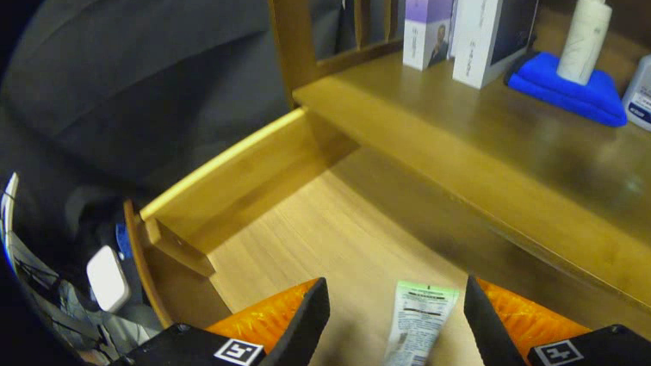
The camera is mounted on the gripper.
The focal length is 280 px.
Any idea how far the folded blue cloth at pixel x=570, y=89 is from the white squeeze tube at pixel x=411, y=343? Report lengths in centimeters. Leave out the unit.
32.2

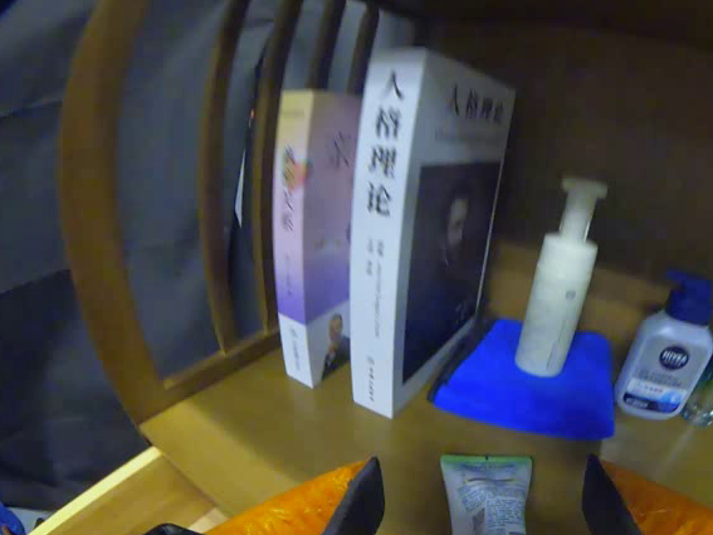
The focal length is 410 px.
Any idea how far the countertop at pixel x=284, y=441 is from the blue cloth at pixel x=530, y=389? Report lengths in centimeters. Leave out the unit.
18.3

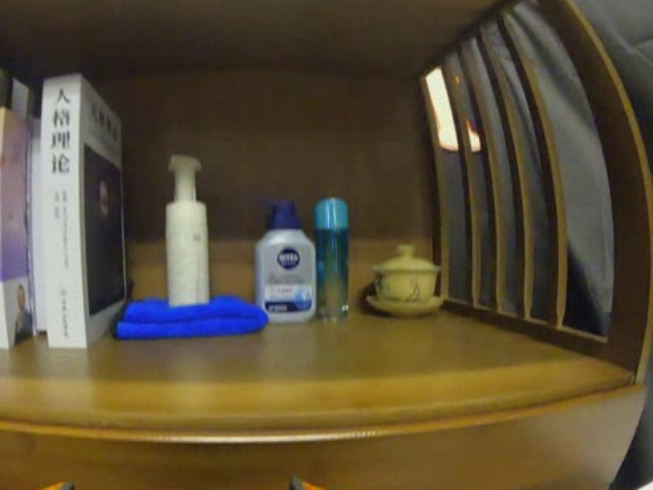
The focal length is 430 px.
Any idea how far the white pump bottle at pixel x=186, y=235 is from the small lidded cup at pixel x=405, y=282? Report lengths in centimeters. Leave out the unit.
23.5

